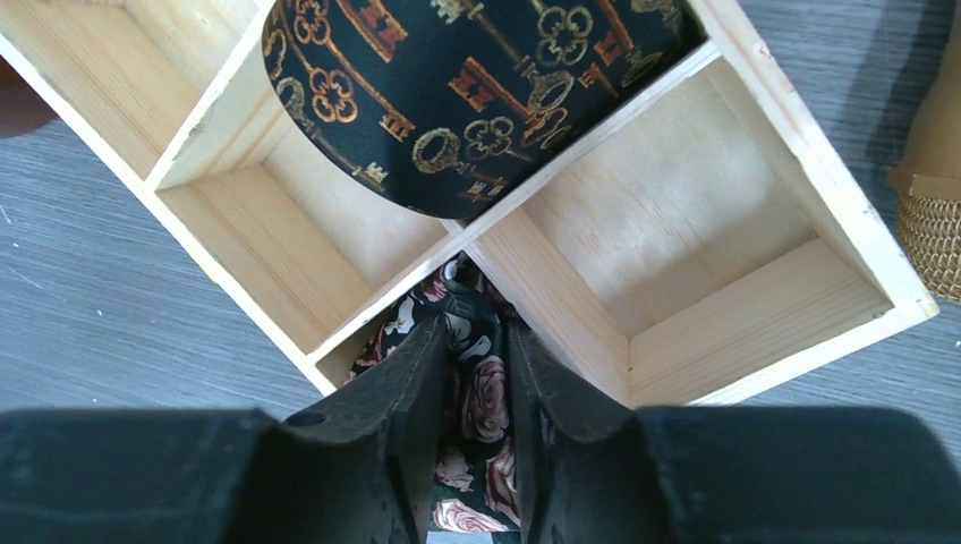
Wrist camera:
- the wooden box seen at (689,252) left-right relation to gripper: right
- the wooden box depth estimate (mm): 171
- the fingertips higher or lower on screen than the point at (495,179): lower
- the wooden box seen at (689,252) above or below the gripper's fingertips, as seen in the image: above
